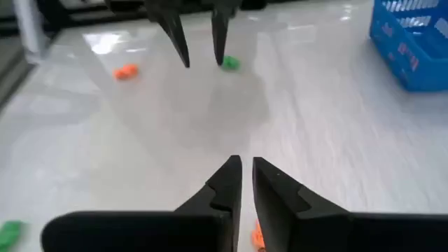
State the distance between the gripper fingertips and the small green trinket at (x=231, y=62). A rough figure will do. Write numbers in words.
twenty-six centimetres
